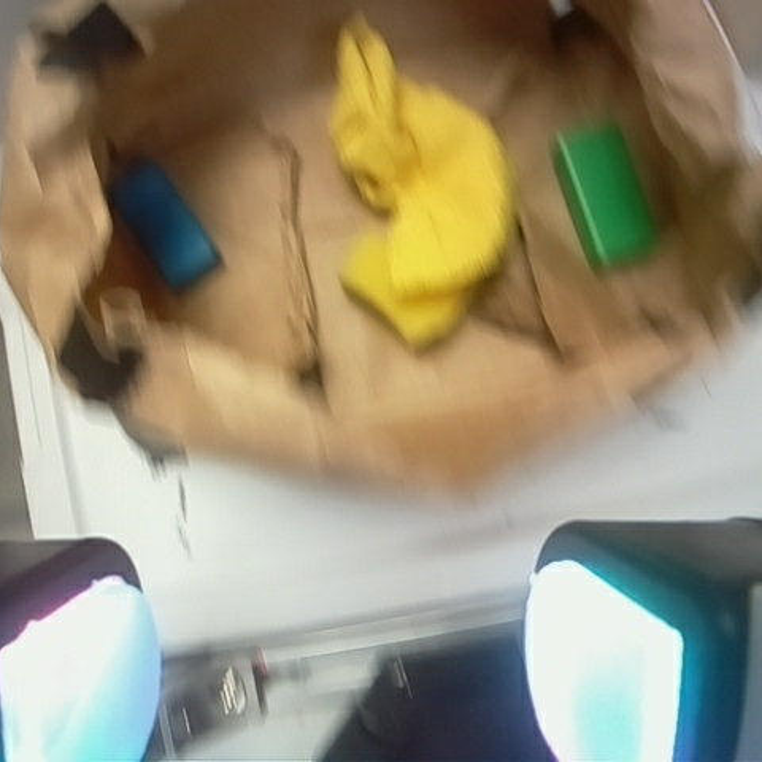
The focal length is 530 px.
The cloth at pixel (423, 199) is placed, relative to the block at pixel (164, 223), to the right in this shot.
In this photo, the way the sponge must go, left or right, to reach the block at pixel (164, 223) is left.
